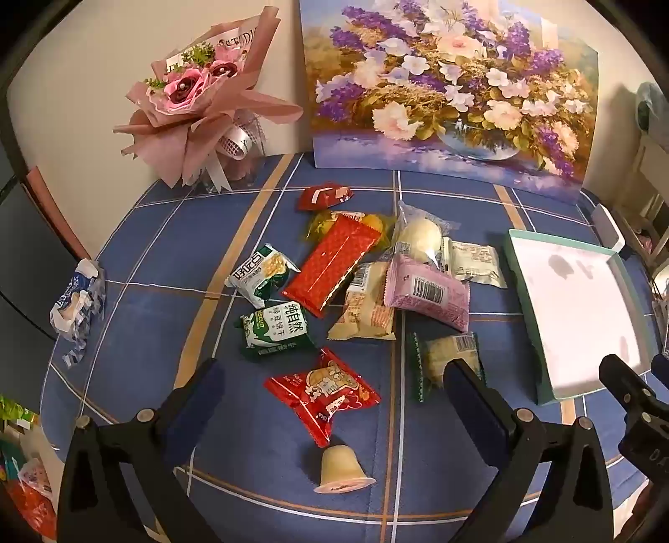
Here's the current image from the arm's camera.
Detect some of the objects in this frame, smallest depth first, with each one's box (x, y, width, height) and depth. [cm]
red snack package: [264, 347, 116, 100], 18.9 cm
green snack package: [409, 332, 22, 71], 21.4 cm
beige snack package: [425, 332, 60, 56], 21.8 cm
pink snack package: [384, 254, 86, 78], 22.7 cm
beige snack package: [328, 262, 68, 78], 23.1 cm
green snack package: [241, 301, 74, 55], 24.7 cm
beige snack package: [443, 236, 64, 53], 27.8 cm
white wrapped bun: [398, 218, 44, 45], 28.0 cm
green snack package: [225, 244, 75, 65], 28.9 cm
red snack package: [282, 215, 99, 103], 29.1 cm
yellow snack package: [306, 209, 89, 41], 31.5 cm
red snack package: [297, 183, 56, 28], 34.1 cm

